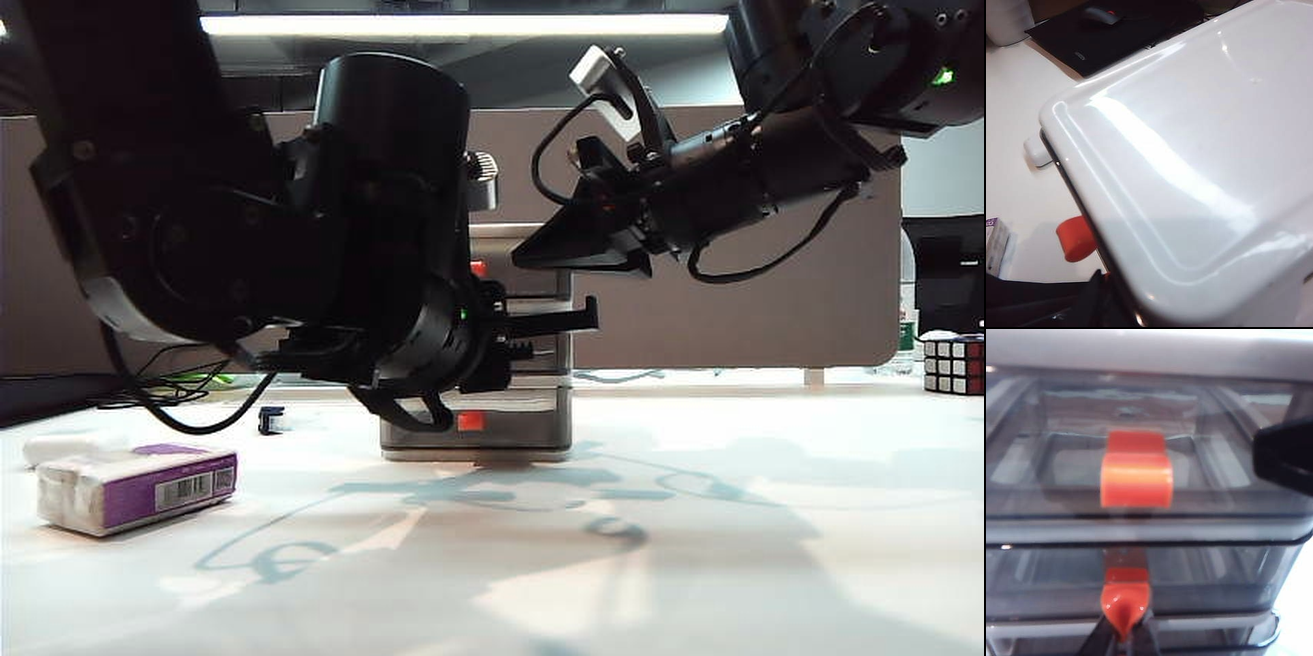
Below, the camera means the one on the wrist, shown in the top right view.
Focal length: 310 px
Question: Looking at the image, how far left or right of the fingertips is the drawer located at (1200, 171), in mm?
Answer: Should be 29 millimeters right.

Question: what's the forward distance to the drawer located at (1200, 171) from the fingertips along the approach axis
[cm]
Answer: Roughly 2.2 centimeters ahead of the tips.

